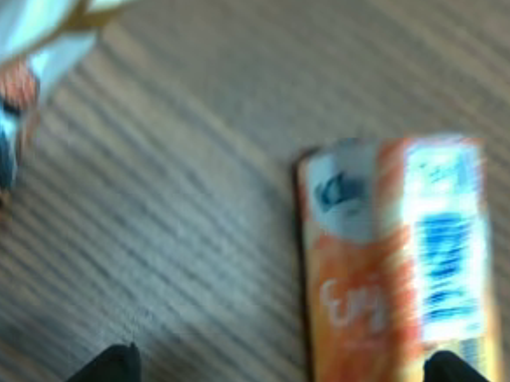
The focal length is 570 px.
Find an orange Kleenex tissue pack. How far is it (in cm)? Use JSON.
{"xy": [406, 245], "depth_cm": 13.3}
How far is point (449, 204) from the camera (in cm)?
13.6
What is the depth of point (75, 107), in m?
0.154
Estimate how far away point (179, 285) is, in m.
0.157
